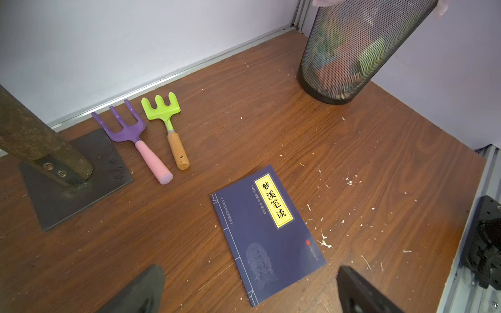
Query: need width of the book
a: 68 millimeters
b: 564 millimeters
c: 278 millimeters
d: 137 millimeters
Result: d
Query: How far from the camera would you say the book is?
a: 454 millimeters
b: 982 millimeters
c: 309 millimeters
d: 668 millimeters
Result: c
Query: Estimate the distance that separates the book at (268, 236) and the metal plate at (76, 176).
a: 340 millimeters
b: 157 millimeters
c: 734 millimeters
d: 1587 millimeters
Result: a
